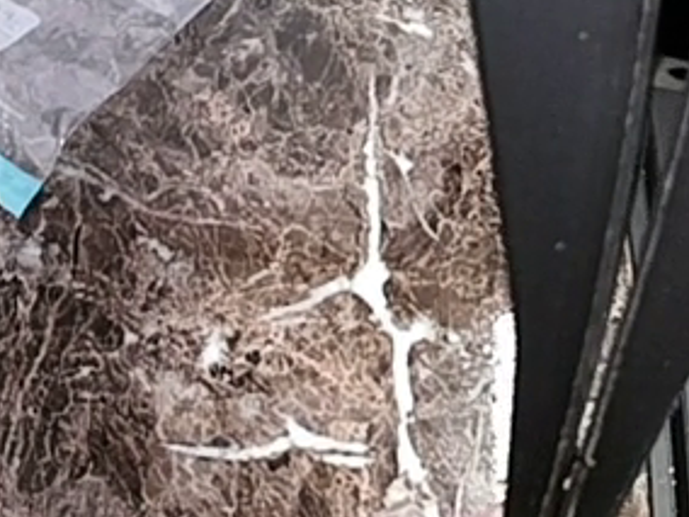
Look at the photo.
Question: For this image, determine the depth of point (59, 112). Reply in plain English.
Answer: The image puts point (59, 112) at a depth of 0.331 m.

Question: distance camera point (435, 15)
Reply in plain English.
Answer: From the viewpoint of this photo, point (435, 15) is 0.389 m away.

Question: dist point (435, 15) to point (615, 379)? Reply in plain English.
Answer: The real-world distance between point (435, 15) and point (615, 379) is approximately 0.330 m.

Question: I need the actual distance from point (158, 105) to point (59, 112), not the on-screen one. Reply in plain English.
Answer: The vector from point (158, 105) to point (59, 112) has a length of 0.043 m.

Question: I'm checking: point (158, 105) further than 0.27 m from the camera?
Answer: yes

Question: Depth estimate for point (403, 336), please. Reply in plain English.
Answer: From where the picture was taken, point (403, 336) is about 0.315 m away.

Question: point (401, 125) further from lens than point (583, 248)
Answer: yes

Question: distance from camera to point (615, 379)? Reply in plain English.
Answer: The range from the camera to point (615, 379) is 0.086 m.

